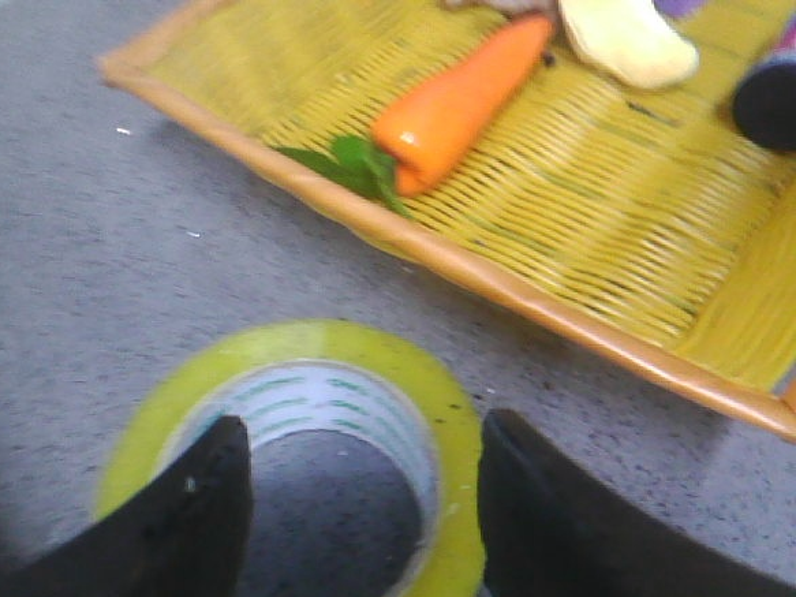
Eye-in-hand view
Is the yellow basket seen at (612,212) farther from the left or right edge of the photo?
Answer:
left
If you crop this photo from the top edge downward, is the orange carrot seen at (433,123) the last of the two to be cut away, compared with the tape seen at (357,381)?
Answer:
no
